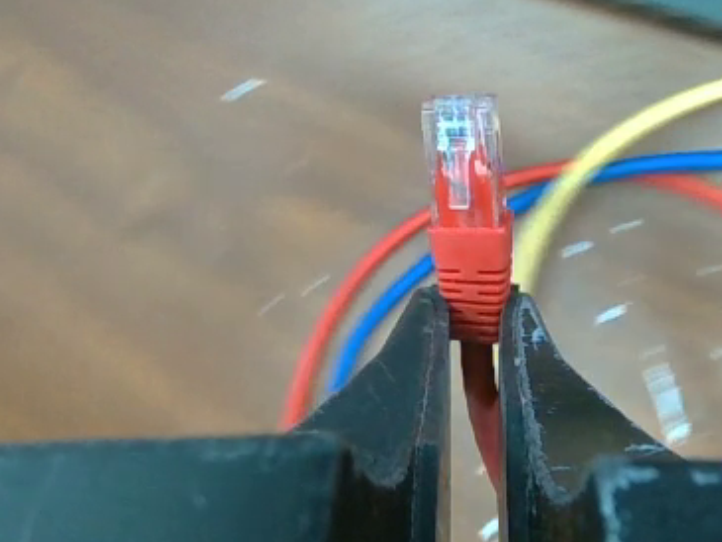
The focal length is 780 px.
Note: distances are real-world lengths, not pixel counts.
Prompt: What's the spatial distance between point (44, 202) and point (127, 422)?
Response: about 10.7 cm

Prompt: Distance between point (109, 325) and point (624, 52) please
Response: about 24.9 cm

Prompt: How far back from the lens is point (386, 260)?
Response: about 30.3 cm

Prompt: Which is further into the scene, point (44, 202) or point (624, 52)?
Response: point (44, 202)

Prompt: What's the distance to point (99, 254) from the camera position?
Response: about 36.6 cm

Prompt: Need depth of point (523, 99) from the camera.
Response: about 27.5 cm

